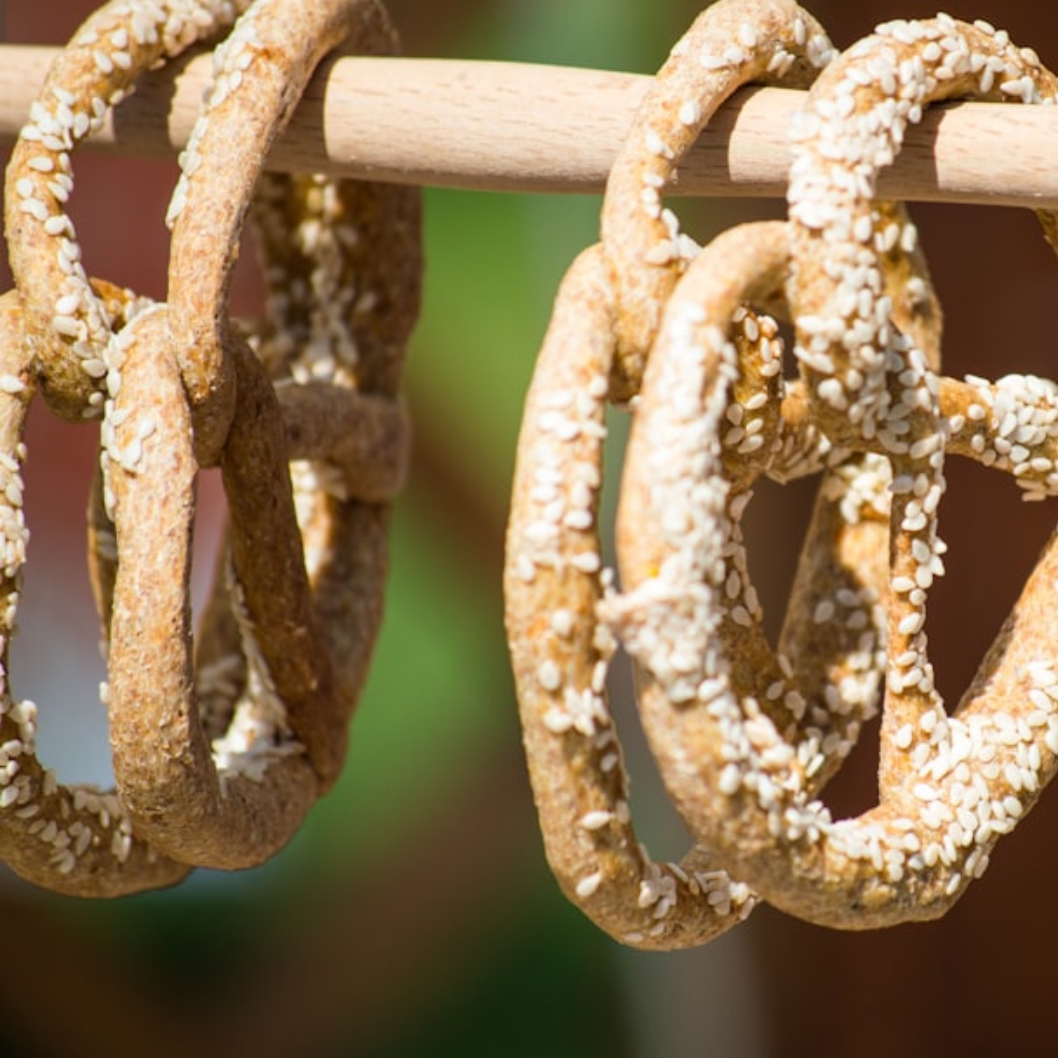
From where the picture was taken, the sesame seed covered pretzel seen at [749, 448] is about 0.298 metres away.
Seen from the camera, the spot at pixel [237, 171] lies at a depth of 0.306 metres.
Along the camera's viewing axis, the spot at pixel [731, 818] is 0.283 metres out.
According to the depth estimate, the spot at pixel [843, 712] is 0.322 metres from the camera.
